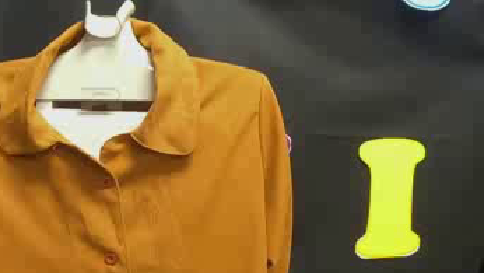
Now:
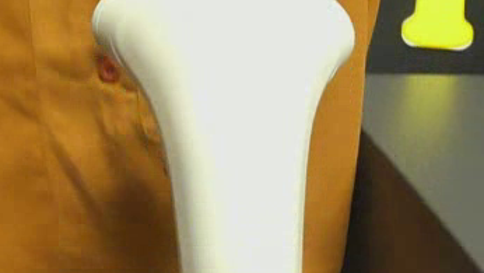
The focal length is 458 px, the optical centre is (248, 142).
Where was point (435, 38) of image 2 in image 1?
[385, 250]
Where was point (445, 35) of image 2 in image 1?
[394, 246]
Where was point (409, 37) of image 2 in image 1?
[362, 252]
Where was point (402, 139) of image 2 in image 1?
out of view
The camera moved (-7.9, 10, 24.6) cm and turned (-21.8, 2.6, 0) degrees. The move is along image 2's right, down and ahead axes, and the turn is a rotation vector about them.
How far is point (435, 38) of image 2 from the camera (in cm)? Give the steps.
Match in image 1: (385, 250)
Lens distortion: too large to triangulate
Depth ≈ 79.4 cm
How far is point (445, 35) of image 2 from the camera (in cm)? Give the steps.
Match in image 1: (394, 246)
Lens distortion: too large to triangulate
Depth ≈ 79.6 cm
